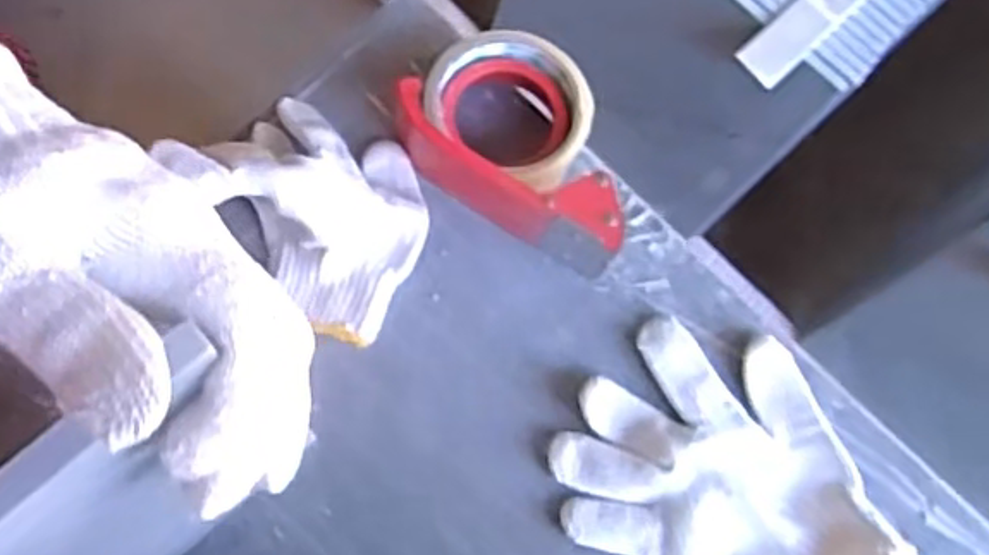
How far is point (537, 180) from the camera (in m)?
0.525
